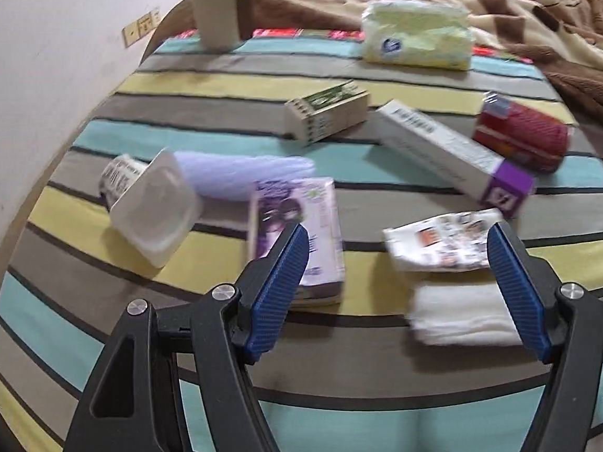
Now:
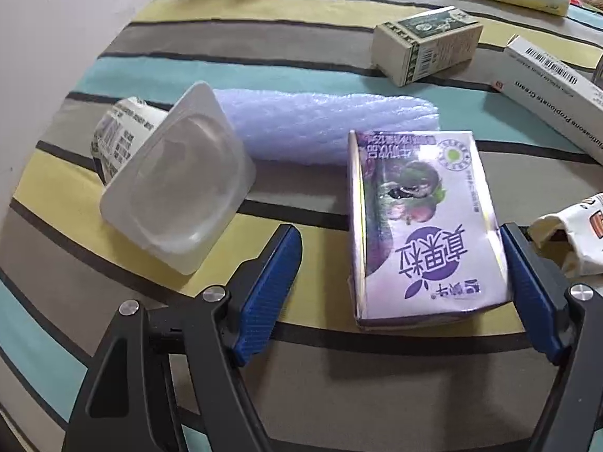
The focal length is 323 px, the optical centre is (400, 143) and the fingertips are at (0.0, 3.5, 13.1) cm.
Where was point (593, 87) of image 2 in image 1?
[451, 133]
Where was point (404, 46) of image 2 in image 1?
[300, 118]
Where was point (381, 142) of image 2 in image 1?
[269, 187]
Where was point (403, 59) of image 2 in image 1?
[302, 127]
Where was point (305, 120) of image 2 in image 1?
[230, 173]
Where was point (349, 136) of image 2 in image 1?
[252, 184]
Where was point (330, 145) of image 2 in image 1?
[244, 188]
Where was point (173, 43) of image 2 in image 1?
[149, 112]
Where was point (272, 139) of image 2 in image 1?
[211, 185]
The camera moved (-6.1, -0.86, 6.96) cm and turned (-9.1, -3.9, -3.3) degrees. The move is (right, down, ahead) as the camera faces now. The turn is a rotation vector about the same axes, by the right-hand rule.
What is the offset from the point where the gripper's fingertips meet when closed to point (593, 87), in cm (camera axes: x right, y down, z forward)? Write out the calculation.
In image 1: (451, 133)
Lens distortion: too large to triangulate
Depth ≈ 16.8 cm
Right of the camera ≈ 11.7 cm
Down from the camera ≈ -3.4 cm
From the fingertips = (right, down, depth) − fingertips = (11.7, -3.4, 16.8) − (0.0, 3.5, 13.1) = (11.7, -6.9, 3.7) cm
Would the fingertips close on that exact spot? no
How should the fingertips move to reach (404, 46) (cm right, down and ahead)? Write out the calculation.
In image 1: (300, 118)
Lens distortion: small
With the camera's turn undone = (300, 118) rotated by (9.1, 3.9, 3.3) degrees = (324, 61)
Shift in x = 324 − 404 = -80 px
Pixels from centre = 324 − 400 = -76 px
Depth = (focal length × move right − pixels from centre × move ahead) / shift = (323 × (-6.1) − (-76) × 6.96) / (-80) = (-1970.3 − (-528.96)) / (-80) = -1441.34 / (-80) = 18.0 cm
Right of the camera ≈ 0.2 cm
Down from the camera ≈ -5.6 cm
From the fingertips = (right, down, depth) − fingertips = (0.2, -5.6, 18.0) − (0.0, 3.5, 13.1) = (0.2, -9.1, 4.9) cm
Would the fingertips close on that exact spot? no
